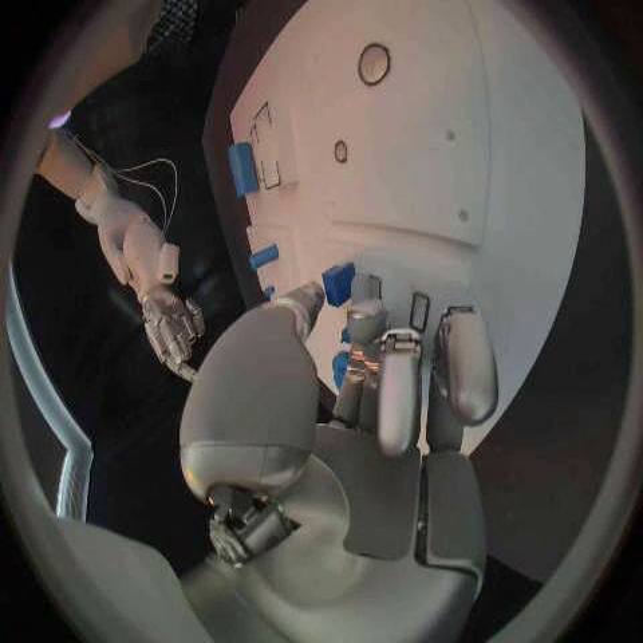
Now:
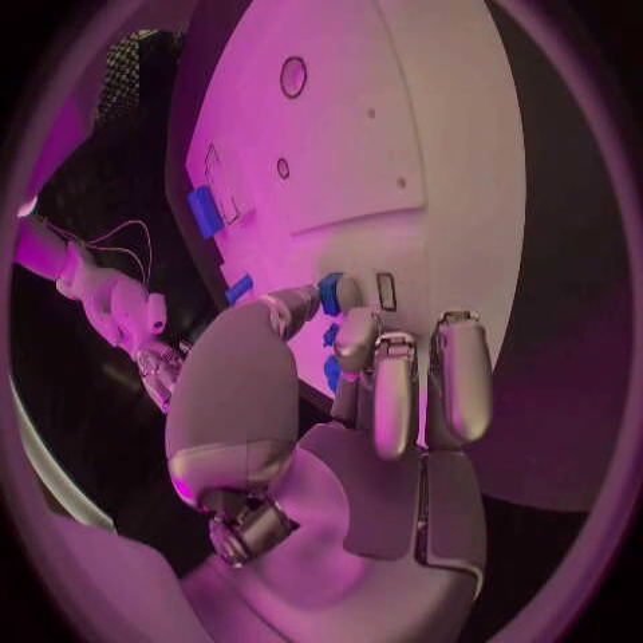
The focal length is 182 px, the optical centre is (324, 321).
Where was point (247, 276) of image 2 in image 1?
[273, 247]
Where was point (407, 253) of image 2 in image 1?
[450, 285]
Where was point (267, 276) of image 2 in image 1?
[295, 255]
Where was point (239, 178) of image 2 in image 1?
[288, 146]
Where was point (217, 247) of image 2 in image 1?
[248, 208]
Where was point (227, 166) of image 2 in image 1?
[278, 130]
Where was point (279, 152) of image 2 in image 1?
[340, 134]
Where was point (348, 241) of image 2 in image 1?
[393, 250]
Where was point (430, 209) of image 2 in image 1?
[483, 252]
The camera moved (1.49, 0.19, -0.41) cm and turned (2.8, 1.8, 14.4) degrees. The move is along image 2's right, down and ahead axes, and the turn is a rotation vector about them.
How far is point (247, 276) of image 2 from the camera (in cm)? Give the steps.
Match in image 1: (273, 247)
Lens distortion: too large to triangulate
Depth by eye ≈ 22.3 cm
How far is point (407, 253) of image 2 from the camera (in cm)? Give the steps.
Match in image 1: (450, 285)
Lens distortion: too large to triangulate
Depth by eye ≈ 9.4 cm
